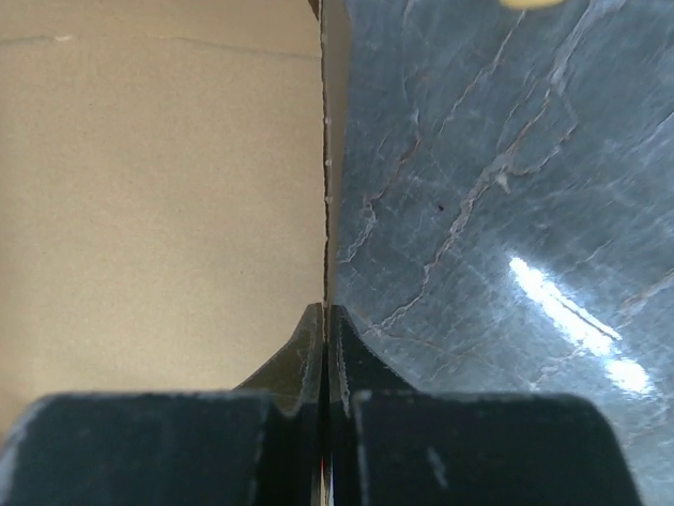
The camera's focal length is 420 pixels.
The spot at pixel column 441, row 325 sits 20 cm from the camera.
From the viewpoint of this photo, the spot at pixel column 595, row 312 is 16 cm away.
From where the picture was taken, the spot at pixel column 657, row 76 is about 13 cm away.
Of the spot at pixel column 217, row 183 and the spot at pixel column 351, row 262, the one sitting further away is the spot at pixel column 351, row 262.
